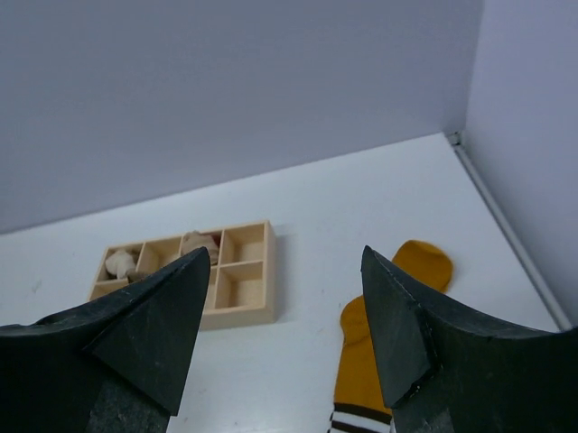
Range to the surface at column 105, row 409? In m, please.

0.074 m

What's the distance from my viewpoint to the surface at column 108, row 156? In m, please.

0.673 m

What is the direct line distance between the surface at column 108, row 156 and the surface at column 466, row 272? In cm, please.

65.7 cm

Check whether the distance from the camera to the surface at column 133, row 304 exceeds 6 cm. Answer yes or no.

yes

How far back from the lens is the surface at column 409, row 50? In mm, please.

569 mm

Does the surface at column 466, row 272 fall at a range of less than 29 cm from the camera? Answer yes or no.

no

